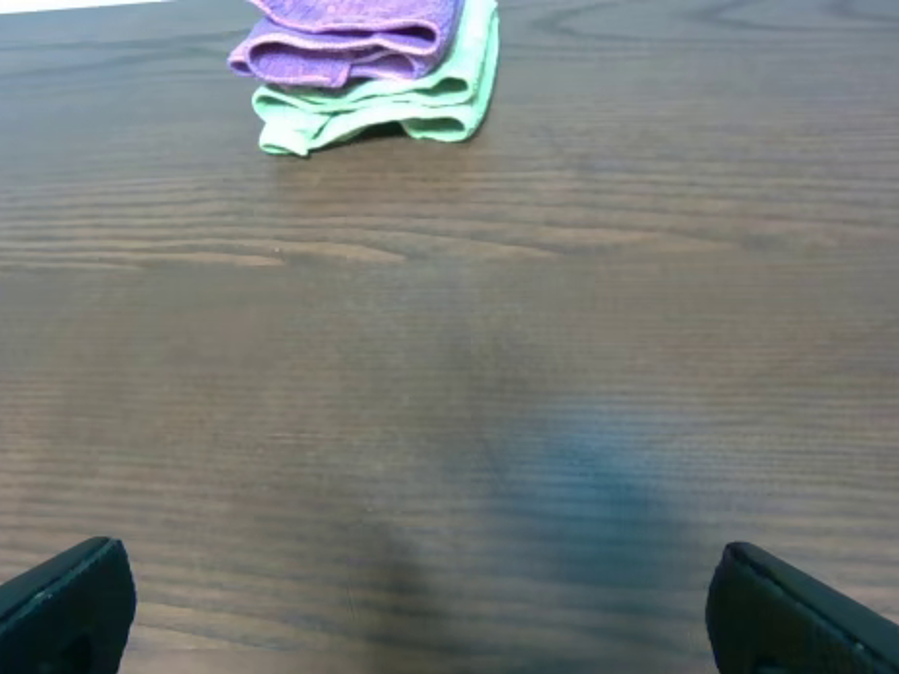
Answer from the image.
OK, so which way does the green cloth seen at column 316, row 117 need to be slid to line up with the gripper, left or right in this view?
[1] left
[2] right
Answer:
[2]
Please determine whether the purple cloth seen at column 324, row 41 is within 200 millimeters of the gripper's fingertips in straight-line distance.
[1] No
[2] Yes
Answer:
[1]
Would the gripper's fingertips stop short of the green cloth seen at column 316, row 117 on a forward move of 170 millimeters?
[1] Yes
[2] No
Answer:
[1]
